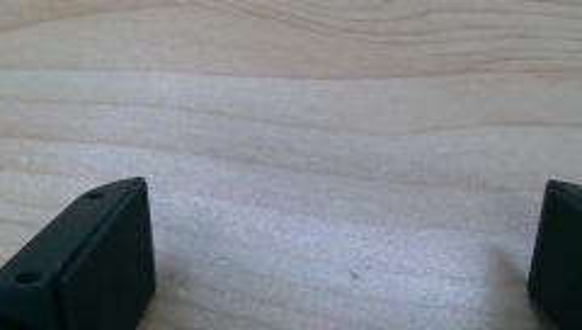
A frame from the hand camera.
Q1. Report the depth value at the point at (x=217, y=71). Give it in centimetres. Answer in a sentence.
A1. Looking through the camera, the point at (x=217, y=71) is about 12.9 cm away.

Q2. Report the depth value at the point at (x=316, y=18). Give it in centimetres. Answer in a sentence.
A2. Looking through the camera, the point at (x=316, y=18) is about 13.8 cm away.

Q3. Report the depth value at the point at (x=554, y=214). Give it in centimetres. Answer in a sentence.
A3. Looking through the camera, the point at (x=554, y=214) is about 8.2 cm away.

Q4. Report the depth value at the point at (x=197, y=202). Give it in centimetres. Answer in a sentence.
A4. Looking through the camera, the point at (x=197, y=202) is about 11.1 cm away.

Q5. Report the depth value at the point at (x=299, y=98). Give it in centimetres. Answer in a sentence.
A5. Looking through the camera, the point at (x=299, y=98) is about 12.4 cm away.

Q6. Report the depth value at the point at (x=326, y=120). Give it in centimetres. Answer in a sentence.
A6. Looking through the camera, the point at (x=326, y=120) is about 12.1 cm away.

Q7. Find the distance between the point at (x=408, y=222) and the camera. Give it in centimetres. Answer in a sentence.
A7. The point at (x=408, y=222) lies at roughly 10.8 cm from the camera.

